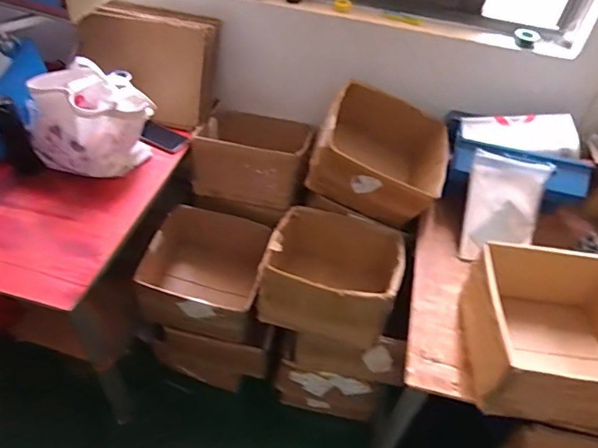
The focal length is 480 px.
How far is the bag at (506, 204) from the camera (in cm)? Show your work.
Edges: (495, 154), (471, 260)
Physical size ≈ 28.4 cm
Size in pixels = √((495 - 471)² + (260 - 154)²) = 109 px
Depth = focal length · physical size / size in pixels = 480 · 28.4 / 109 = 125.1 cm
